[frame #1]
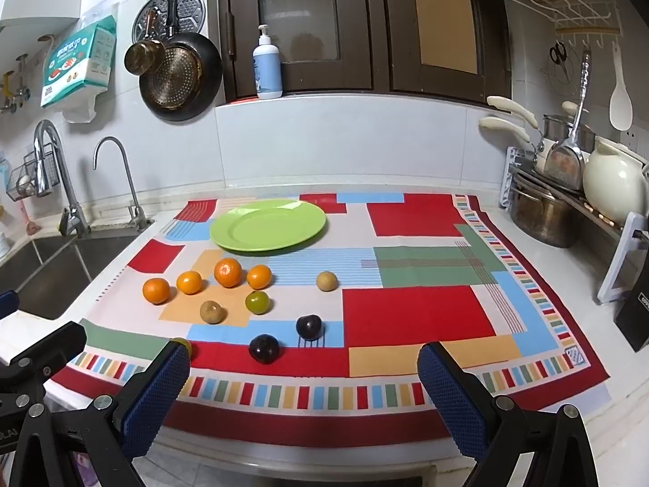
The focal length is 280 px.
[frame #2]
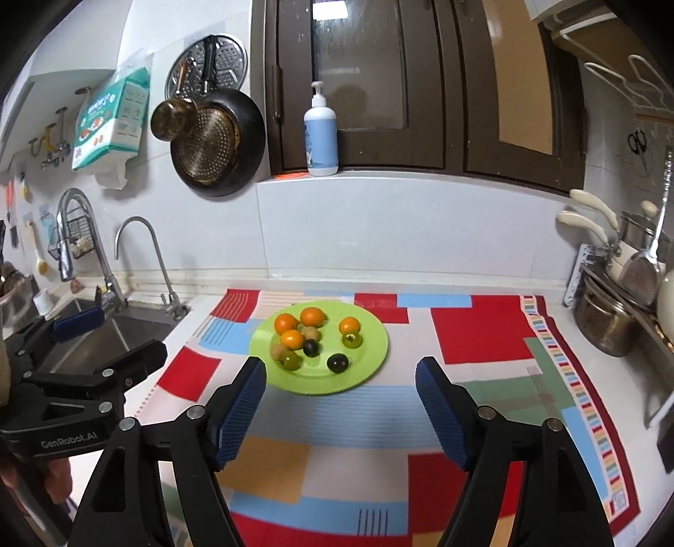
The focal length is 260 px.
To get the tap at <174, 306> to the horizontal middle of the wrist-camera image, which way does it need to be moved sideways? Right
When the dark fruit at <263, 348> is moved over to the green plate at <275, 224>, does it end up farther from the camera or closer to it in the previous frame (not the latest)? Farther
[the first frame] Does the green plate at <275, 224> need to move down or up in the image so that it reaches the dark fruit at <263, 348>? Down
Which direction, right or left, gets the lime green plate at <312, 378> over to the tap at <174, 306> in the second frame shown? Left
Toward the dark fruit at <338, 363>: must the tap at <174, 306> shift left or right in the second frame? Right
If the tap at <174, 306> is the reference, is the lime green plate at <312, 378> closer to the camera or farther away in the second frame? Closer
